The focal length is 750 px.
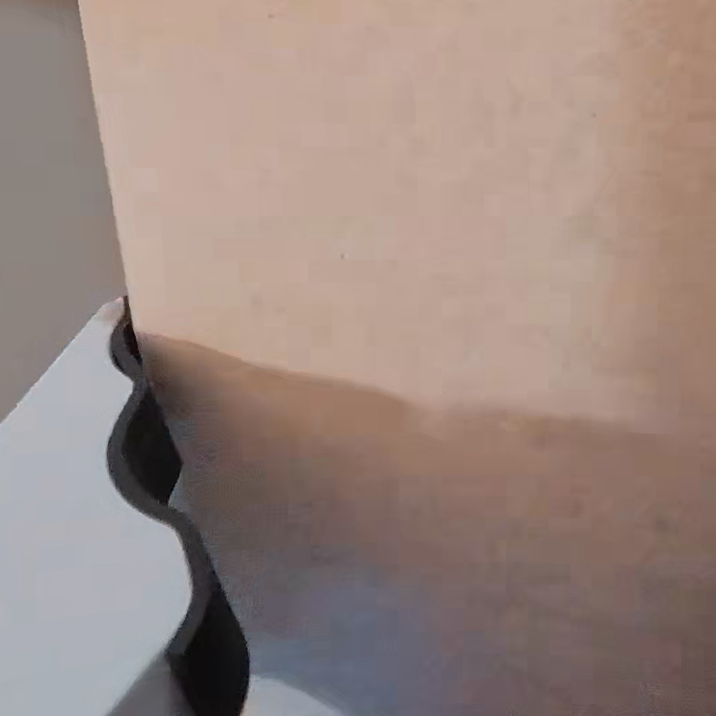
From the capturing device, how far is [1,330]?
23.2cm

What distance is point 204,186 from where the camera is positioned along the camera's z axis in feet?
0.352

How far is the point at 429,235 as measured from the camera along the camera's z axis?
0.096 meters

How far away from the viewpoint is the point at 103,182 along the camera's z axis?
0.778 feet

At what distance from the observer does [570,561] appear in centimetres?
10.4

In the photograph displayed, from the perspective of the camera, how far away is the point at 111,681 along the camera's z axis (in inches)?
2.80
